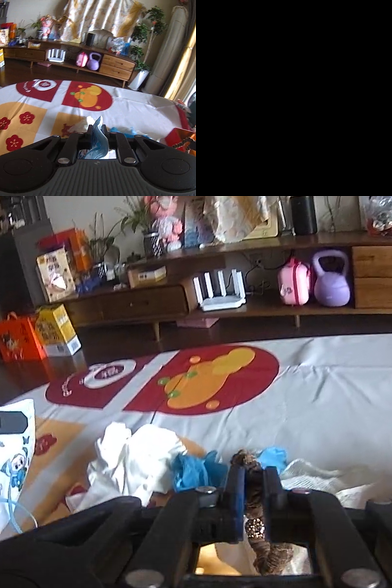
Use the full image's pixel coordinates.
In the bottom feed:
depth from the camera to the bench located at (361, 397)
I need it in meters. Depth: 0.451 m.
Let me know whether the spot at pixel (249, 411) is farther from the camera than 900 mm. no
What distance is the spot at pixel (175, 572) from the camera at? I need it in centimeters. About 6.0 cm.
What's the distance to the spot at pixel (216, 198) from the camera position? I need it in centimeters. Roughly 171.6 cm from the viewpoint.
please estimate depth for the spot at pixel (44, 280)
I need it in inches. 88.7 in or so.
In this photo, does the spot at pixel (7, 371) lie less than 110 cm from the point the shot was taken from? no
